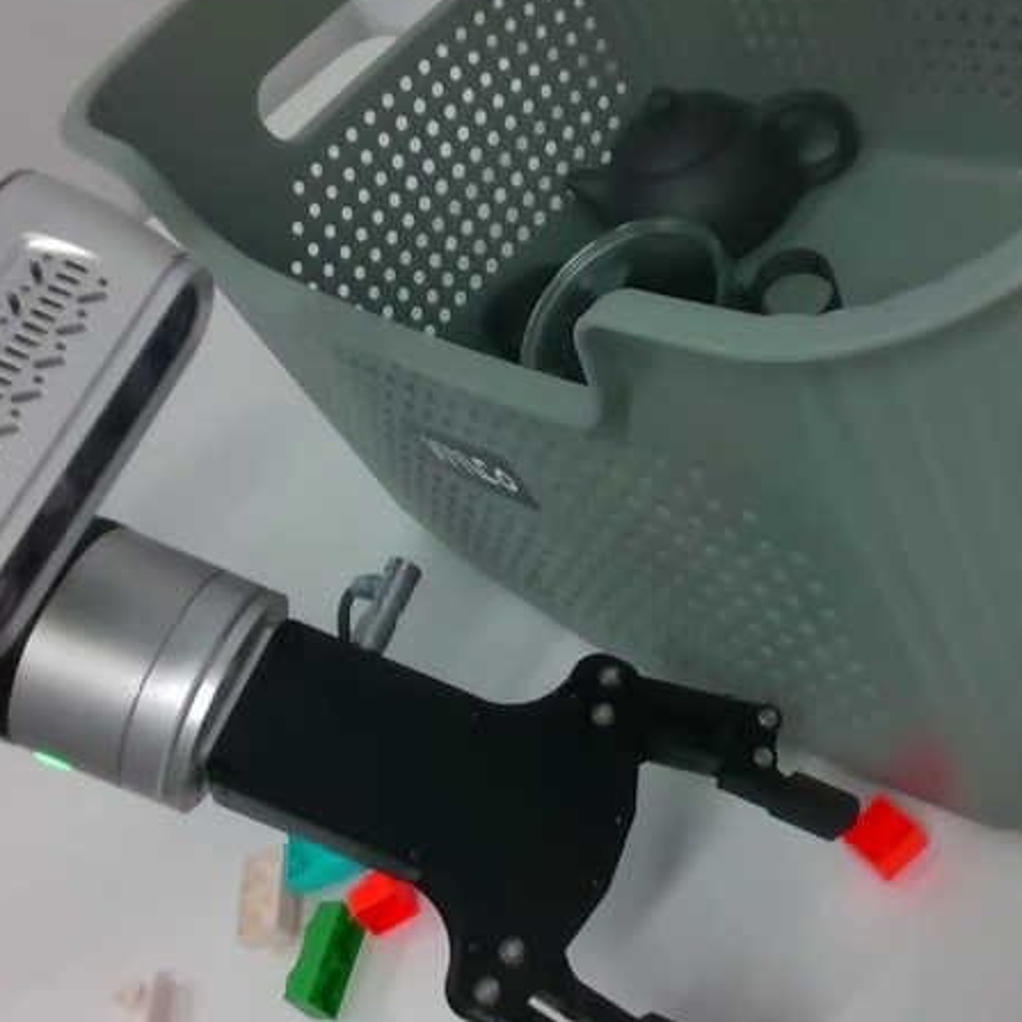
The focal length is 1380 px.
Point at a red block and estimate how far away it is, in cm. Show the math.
Pixel: (382, 901)
Opposite edges: (361, 881), (402, 922)
Size in the image = √((402 - 361)² + (922 - 881)²) = 58 px
Real size ≈ 1.7 cm
Distance = focal length · real size / size in the image = 1380 · 1.7 / 58 = 40.4 cm
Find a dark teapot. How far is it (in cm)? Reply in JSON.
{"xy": [703, 158], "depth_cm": 55.1}
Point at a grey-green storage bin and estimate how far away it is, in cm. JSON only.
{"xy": [977, 520], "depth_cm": 26.0}
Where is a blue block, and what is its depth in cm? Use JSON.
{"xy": [316, 879], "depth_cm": 44.1}
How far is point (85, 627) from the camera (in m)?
0.285
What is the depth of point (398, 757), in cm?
30.1
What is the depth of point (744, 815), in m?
0.400
